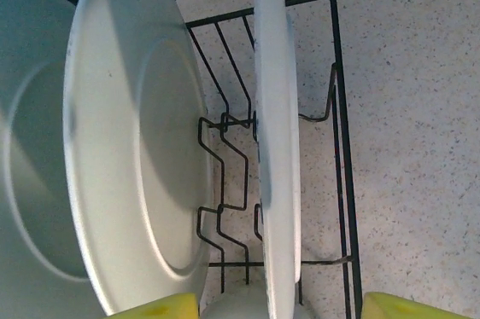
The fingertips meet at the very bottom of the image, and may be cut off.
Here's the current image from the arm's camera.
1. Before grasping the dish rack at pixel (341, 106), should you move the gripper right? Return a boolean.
True
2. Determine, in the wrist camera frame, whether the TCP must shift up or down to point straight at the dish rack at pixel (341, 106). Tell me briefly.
Move up in the image.
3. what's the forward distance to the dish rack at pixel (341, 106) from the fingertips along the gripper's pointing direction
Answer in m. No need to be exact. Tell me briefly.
The dish rack at pixel (341, 106) is 0.17 metres ahead.
